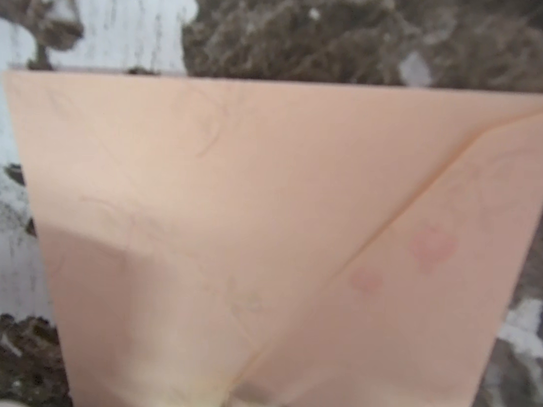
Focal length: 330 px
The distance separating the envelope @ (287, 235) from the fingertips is 5.1 centimeters.
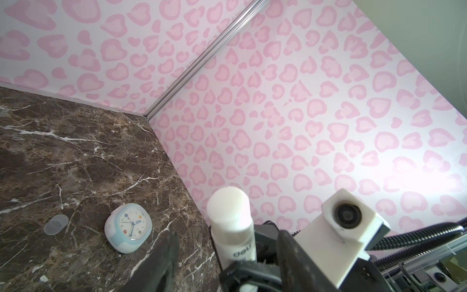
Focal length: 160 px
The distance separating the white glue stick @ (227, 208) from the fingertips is 2.1 centimeters.
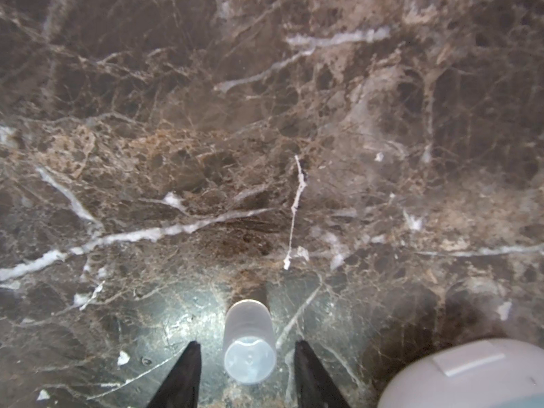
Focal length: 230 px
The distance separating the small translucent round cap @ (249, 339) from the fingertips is 0.9 centimeters.
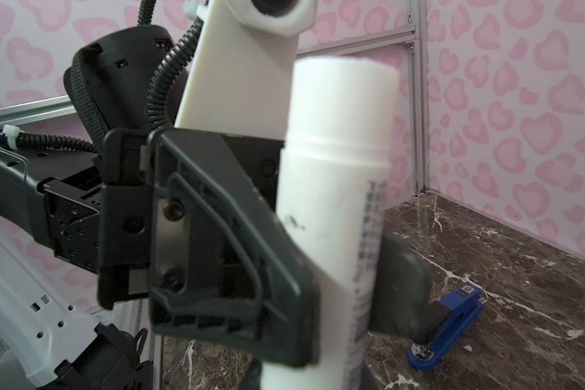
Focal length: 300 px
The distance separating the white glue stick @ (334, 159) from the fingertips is 6.4 centimeters.
